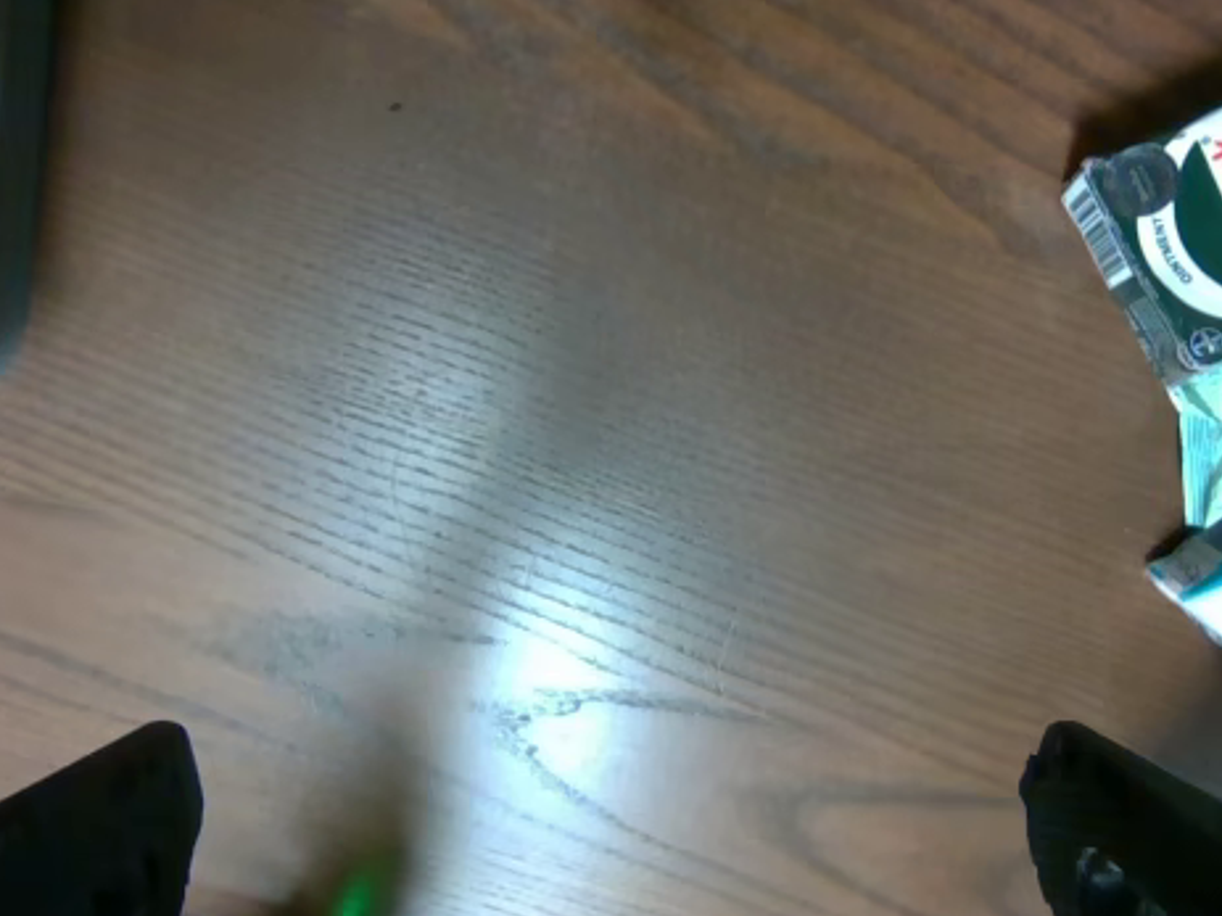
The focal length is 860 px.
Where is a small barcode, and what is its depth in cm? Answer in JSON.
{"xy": [1080, 196], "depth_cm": 23.0}
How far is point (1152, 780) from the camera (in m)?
0.076
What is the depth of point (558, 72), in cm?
23.3
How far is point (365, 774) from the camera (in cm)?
33.2
